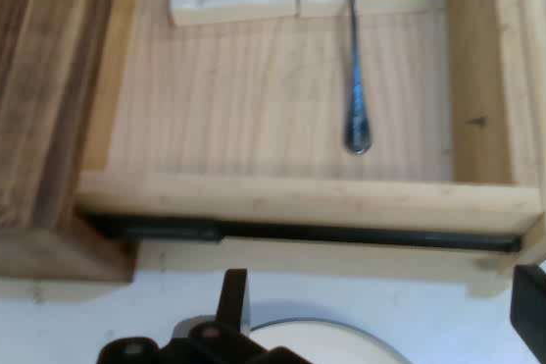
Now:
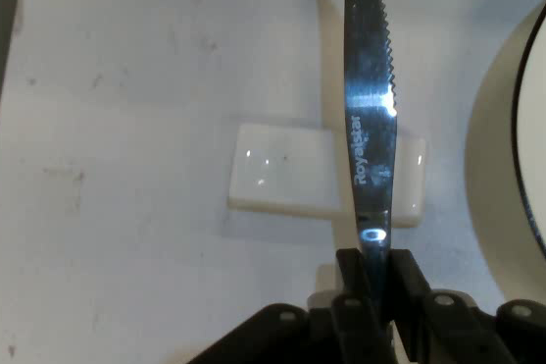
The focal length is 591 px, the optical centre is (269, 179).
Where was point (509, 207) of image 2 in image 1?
out of view
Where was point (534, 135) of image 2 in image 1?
out of view
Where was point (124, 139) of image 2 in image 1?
out of view
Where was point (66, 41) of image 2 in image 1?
out of view
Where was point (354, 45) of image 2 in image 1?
out of view
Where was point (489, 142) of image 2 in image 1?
out of view
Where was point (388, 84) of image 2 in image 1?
out of view
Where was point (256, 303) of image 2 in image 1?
out of view
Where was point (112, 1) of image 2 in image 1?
out of view
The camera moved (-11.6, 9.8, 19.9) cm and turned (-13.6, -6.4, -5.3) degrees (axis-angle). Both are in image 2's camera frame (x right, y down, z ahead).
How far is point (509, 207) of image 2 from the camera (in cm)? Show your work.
In image 1: out of view, so can't triangulate
Depth by eye ≈ 22.4 cm
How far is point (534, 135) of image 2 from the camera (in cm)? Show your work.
In image 1: out of view, so can't triangulate
Depth by eye ≈ 20.5 cm
